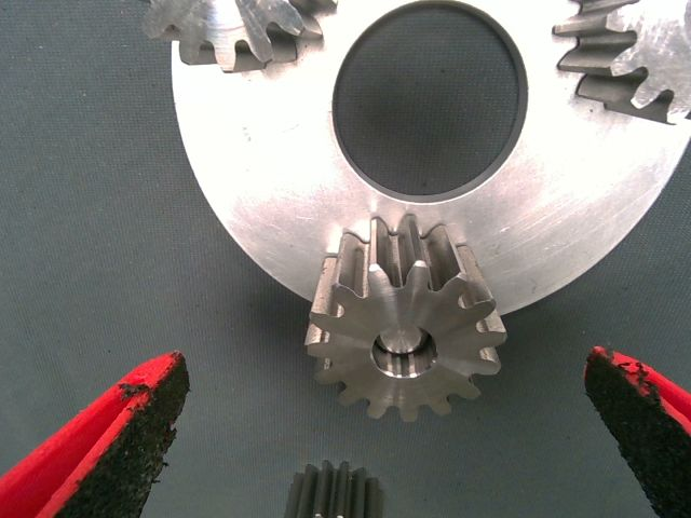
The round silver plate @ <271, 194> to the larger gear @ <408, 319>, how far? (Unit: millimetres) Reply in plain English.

The distance separating the round silver plate @ <271, 194> and the larger gear @ <408, 319> is roughly 55 mm.

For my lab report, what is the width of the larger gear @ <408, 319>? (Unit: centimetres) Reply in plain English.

The larger gear @ <408, 319> is approximately 4.8 cm in width.

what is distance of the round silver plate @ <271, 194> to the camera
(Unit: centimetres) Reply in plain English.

The z-distance from the camera to the round silver plate @ <271, 194> is 12.3 cm.

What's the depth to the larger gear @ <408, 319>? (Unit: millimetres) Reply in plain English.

The distance between the lens and the larger gear @ <408, 319> is 102 mm.

